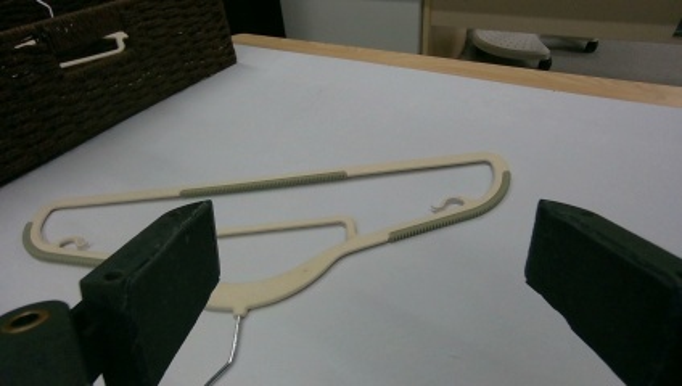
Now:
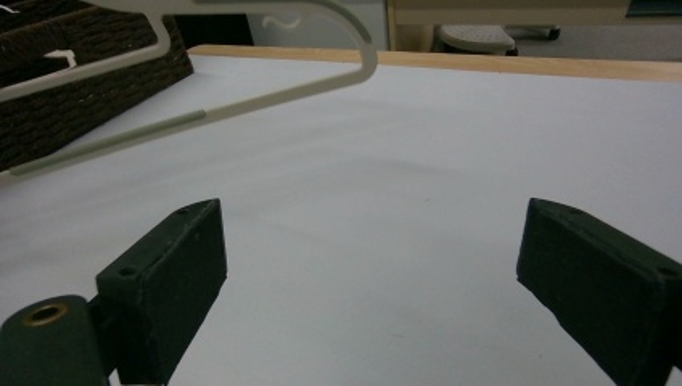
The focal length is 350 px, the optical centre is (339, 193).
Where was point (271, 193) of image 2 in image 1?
[318, 195]
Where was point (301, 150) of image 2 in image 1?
[348, 153]
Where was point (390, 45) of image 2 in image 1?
[422, 47]
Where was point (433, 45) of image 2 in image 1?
[464, 49]
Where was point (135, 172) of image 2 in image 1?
[181, 161]
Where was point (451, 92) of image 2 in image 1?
[501, 107]
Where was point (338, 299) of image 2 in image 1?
[389, 312]
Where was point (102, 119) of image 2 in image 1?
[147, 103]
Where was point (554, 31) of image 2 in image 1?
[591, 43]
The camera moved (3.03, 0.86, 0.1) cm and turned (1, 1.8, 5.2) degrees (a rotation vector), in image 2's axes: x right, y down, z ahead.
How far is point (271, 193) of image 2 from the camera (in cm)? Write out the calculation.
Match in image 1: (318, 195)
Lens distortion: small
With the camera's turn undone = (318, 195) rotated by (-1, -1.8, -5.2) degrees = (307, 204)
Parallax in x = 307 − 271 = 36 px
Pixels from centre = 307 − 339 = -32 px
Depth = (focal length × move right − pixels from centre × move ahead) / parallax = (350 × 3.03 − (-32) × 0.1) / 36 = (1060.5 − (-3.2)) / 36 = 1063.7 / 36 = 29.5 cm
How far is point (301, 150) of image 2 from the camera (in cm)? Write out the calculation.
Match in image 1: (348, 153)
Lens distortion: small
With the camera's turn undone = (348, 153) rotated by (-1, -1.8, -5.2) degrees = (334, 159)
Parallax in x = 334 − 301 = 33 px
Pixels from centre = 334 − 339 = -5 px
Depth = (focal length × move right − pixels from centre × move ahead) / parallax = (350 × 3.03 − (-5) × 0.1) / 33 = (1060.5 − (-0.5)) / 33 = 1061 / 33 = 32.2 cm
